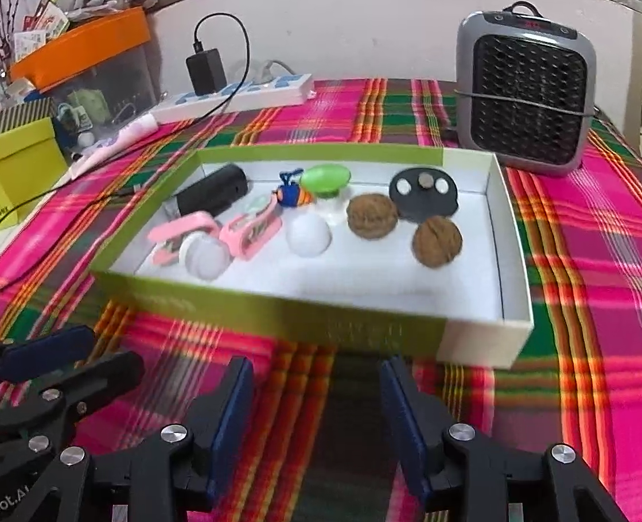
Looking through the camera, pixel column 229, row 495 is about 119 mm away.
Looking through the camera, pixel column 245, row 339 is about 176 mm away.
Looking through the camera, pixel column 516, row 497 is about 61 mm away.
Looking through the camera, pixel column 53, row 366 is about 128 mm away.
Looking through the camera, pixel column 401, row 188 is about 223 mm away.
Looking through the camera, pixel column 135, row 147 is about 423 mm away.
